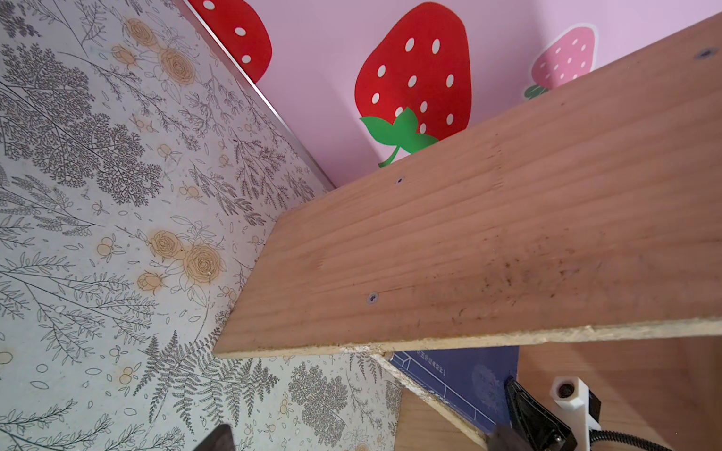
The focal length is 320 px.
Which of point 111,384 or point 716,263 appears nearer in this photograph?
point 716,263

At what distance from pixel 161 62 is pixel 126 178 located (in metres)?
0.14

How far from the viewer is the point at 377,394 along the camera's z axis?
526 mm

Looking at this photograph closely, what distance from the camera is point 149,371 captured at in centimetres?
28.7

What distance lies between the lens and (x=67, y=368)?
0.24 meters

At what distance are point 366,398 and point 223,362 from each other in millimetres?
258

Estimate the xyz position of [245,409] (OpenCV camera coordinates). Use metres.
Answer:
(-0.130, 0.195, 0.345)

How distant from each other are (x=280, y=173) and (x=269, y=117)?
0.269 ft

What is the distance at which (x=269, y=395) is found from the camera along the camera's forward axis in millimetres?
372

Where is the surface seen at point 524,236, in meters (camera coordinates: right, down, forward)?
(0.098, 0.007, 0.187)

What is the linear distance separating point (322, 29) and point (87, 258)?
35.9 centimetres

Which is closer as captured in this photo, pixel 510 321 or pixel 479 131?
pixel 510 321

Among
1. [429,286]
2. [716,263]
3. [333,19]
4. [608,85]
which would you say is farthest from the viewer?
[333,19]

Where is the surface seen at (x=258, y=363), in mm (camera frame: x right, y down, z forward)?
(-123, 157, 371)

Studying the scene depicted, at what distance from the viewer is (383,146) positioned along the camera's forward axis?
1.737 feet

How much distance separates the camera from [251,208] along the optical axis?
42.3cm

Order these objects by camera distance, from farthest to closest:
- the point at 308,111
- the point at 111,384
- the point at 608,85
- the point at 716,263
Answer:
the point at 308,111 → the point at 111,384 → the point at 608,85 → the point at 716,263

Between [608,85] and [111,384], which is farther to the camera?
[111,384]

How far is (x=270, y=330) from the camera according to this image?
0.29 m

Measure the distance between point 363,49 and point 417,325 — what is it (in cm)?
37.1

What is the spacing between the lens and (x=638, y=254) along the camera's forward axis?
144 mm

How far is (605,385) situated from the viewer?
0.41 metres

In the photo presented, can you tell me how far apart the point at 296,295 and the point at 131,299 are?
0.496ft
